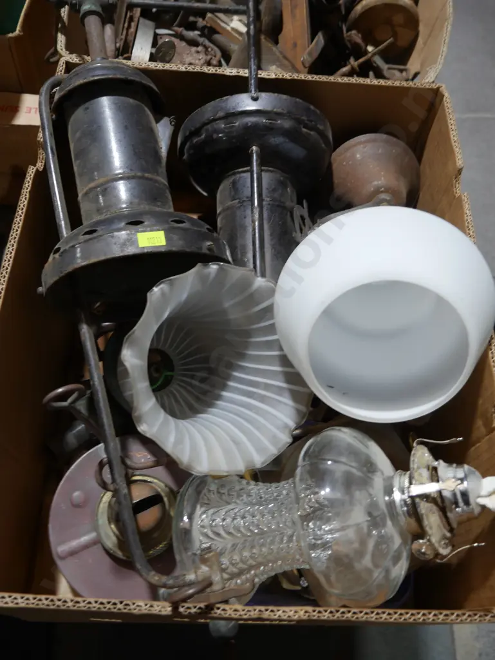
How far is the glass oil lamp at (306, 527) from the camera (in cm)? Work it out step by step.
Endpoints: (172, 536), (411, 536)
Physical span ≈ 18.2 cm
Apparent span = 411 − 172 = 239 px
Focal length ≈ 570 px
Depth = focal length × physical span ÷ apparent span = 570 × 18.2 ÷ 239 = 43.4 cm
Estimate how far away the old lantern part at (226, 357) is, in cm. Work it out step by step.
Endpoints: (215, 263), (215, 476)
Physical span ≈ 18.2 cm
Apparent span = 476 − 263 = 213 px
Depth = focal length × physical span ÷ apparent span = 570 × 18.2 ÷ 213 = 48.7 cm
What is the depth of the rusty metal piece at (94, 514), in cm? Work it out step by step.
Endpoints: (123, 436), (122, 600)
Physical span ≈ 14.4 cm
Apparent span = √((123 − 122)² + (600 − 436)²) = 164 px
Depth = focal length × physical span ÷ apparent span = 570 × 14.4 ÷ 164 = 50.0 cm
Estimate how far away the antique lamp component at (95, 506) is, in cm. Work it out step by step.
Endpoints: (124, 436), (124, 600)
Physical span ≈ 14.5 cm
Apparent span = 600 − 436 = 164 px
Depth = focal length × physical span ÷ apparent span = 570 × 14.5 ÷ 164 = 50.4 cm
